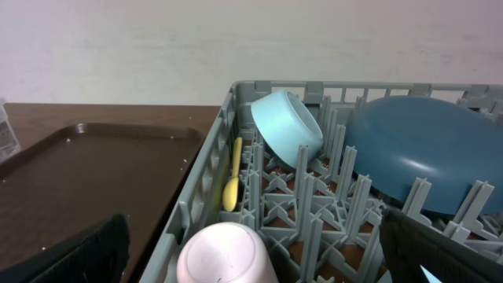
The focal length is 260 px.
For alignment with the dark brown serving tray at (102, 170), what lateral step should the arm take, in mm? A rough figure will do. Spell it out.
left by two hundred thirty-six millimetres
Tell me whether the jaws would still fall short of the dark brown serving tray once pushed 100 millimetres along their axis. Answer yes or no.
yes
